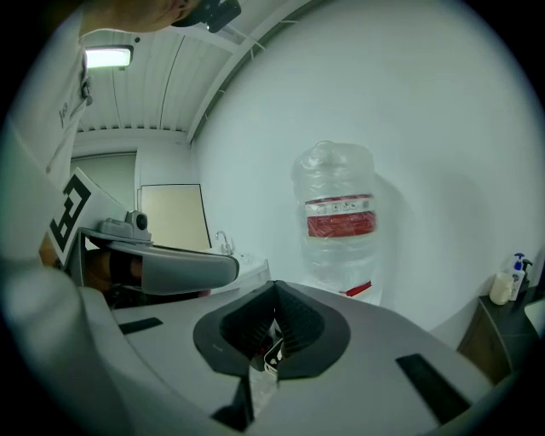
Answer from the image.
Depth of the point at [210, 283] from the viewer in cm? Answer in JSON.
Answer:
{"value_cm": 8.6}
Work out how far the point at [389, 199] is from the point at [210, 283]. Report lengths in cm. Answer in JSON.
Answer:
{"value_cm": 56.8}
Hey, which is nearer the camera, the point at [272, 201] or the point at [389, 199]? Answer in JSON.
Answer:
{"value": "point at [389, 199]"}
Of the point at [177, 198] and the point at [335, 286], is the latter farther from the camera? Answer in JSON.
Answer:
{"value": false}
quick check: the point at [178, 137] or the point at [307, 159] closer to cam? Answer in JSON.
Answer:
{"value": "point at [307, 159]"}
